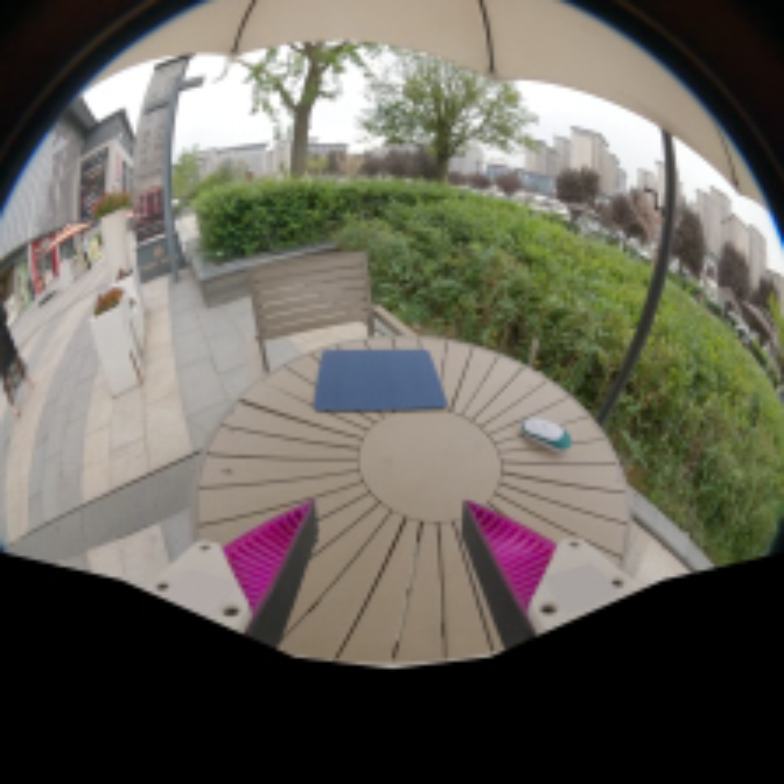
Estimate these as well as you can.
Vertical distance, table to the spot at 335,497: 0 mm
